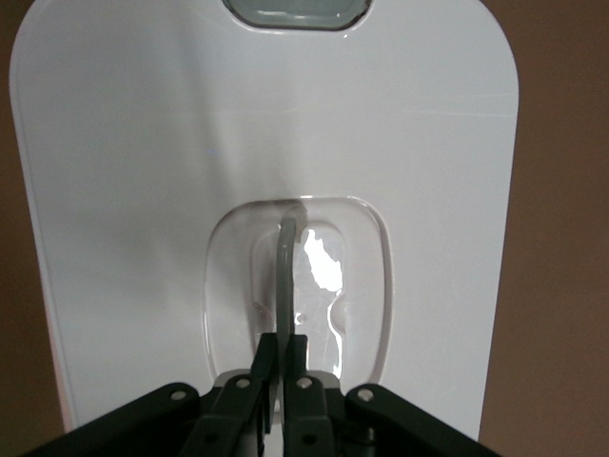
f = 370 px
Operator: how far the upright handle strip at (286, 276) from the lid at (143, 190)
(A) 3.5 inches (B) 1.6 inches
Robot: (A)
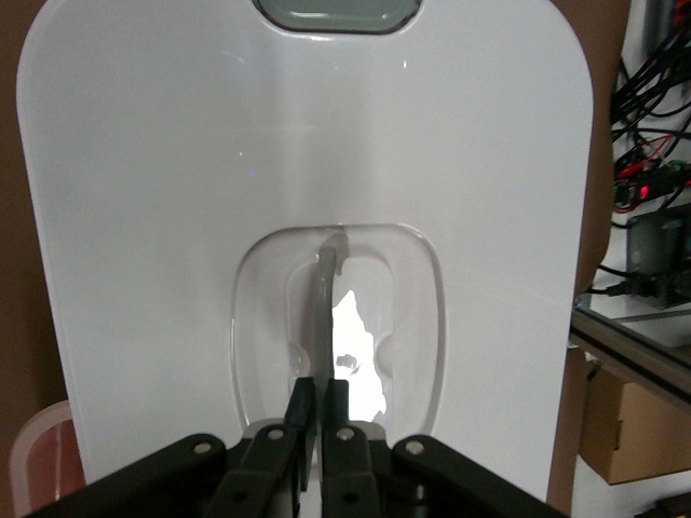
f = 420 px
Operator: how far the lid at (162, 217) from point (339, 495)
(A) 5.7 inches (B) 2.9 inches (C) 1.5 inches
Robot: (A)
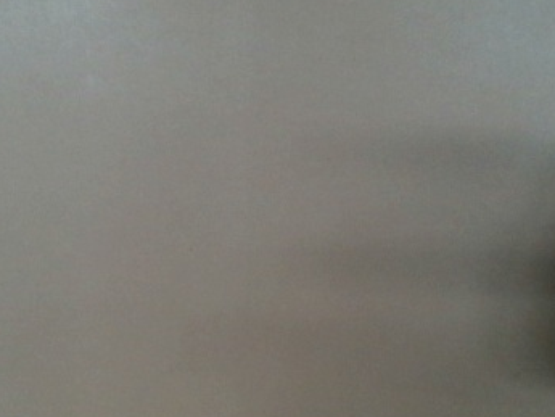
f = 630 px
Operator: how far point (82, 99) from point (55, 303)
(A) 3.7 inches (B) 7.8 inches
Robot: (B)
